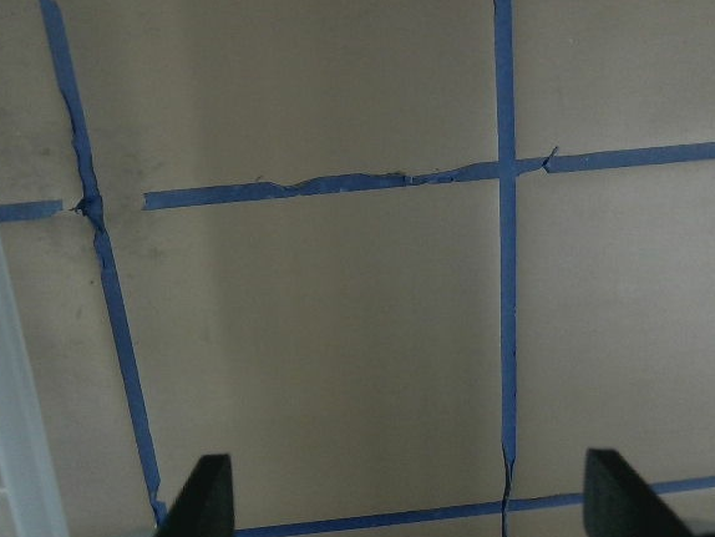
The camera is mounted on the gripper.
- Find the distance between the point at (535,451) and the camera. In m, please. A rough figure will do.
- It's 0.40 m away.
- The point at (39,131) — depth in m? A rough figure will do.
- Approximately 0.32 m.
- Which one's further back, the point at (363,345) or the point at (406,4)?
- The point at (363,345), it's more distant.
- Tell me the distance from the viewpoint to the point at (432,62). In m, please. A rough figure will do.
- Around 0.32 m.
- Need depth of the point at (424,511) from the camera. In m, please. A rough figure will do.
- Maybe 0.41 m.
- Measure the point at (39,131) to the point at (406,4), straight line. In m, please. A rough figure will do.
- Estimated: 0.21 m.
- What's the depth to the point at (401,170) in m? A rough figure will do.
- It's about 0.34 m away.
